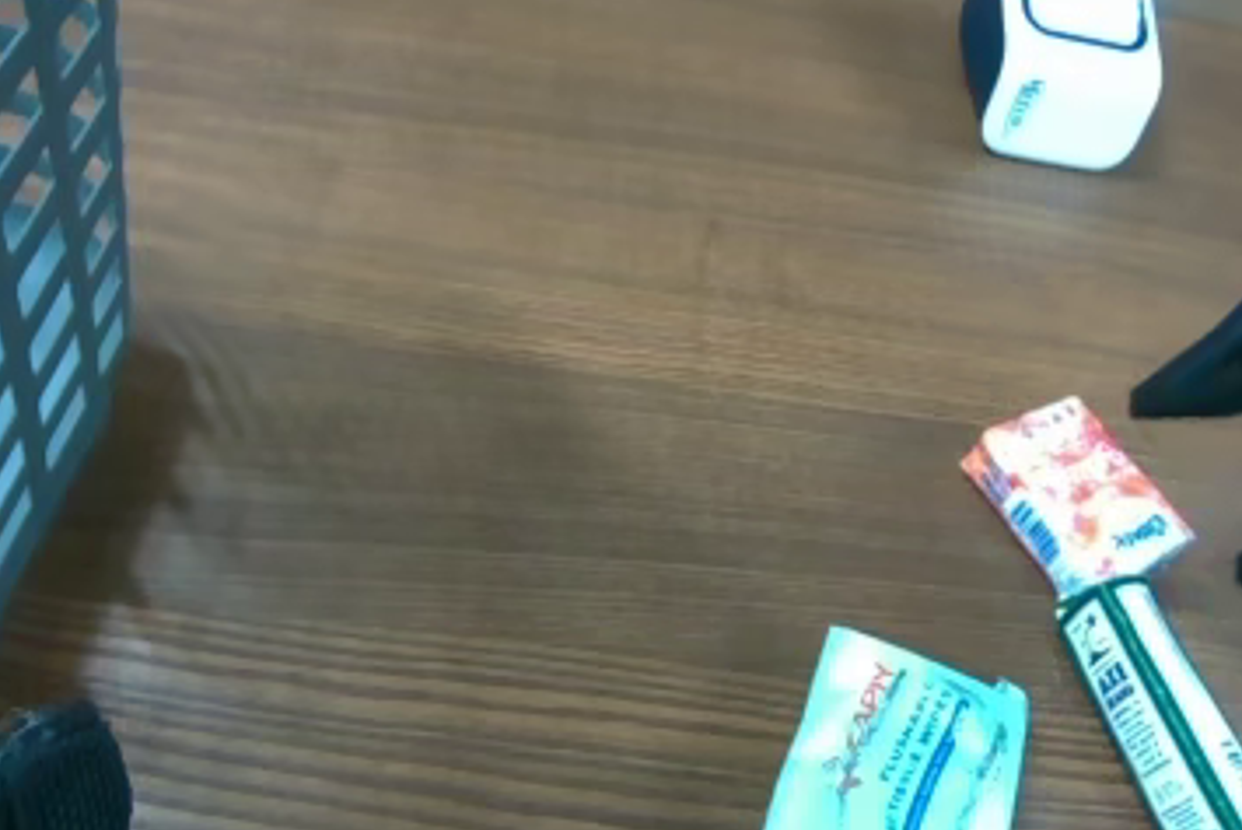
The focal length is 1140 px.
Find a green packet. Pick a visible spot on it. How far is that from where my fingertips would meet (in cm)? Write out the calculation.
Where the fingertips would meet: pixel (704, 759), depth ≈ 9.5 cm
Green packet: pixel (1212, 807), depth ≈ 35.5 cm
Ahead = object depth − fingertip depth = 35.5 − 9.5 = 26.0 cm
Right of the fingertips ≈ 15.7 cm
Down from the fingertips ≈ 10.8 cm
Total distance = √(ahead² + right² + down²) = √(26.0² + 15.7² + 10.8²) = 32.2 cm
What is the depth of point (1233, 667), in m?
0.426
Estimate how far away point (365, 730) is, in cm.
34.0
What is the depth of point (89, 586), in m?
0.350
